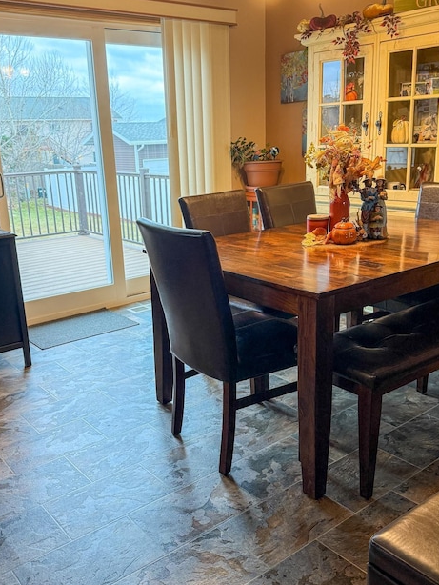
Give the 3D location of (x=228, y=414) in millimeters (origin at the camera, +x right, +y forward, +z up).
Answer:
(31, 2078, -455)

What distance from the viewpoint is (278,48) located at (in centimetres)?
467

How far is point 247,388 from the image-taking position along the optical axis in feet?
9.49

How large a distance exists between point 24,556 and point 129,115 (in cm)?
327

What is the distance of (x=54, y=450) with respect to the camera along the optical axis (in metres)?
2.34

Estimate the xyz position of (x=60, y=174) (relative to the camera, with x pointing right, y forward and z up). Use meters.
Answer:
(-1.14, 3.99, 0.84)

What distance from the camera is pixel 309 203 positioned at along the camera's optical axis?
338 centimetres

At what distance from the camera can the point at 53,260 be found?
4.20m

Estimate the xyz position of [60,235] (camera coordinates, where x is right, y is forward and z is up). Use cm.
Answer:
(-121, 422, 43)

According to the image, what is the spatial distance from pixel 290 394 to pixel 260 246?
31.0 inches

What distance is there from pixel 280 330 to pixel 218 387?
2.64 ft

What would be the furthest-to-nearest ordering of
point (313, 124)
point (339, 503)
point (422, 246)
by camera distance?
point (313, 124)
point (422, 246)
point (339, 503)

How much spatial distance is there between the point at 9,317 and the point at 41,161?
1.27 metres

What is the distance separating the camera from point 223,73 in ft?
14.7

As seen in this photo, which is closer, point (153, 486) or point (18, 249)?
point (153, 486)

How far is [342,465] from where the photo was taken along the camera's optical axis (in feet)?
7.14

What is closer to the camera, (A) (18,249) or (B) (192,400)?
(B) (192,400)

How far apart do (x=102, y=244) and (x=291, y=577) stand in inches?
124

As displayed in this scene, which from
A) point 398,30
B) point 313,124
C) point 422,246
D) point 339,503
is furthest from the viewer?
point 313,124

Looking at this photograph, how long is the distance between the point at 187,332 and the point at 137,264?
2.59 meters

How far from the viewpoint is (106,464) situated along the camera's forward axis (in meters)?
2.22

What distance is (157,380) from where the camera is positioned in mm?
2726

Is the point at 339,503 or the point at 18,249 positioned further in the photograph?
the point at 18,249
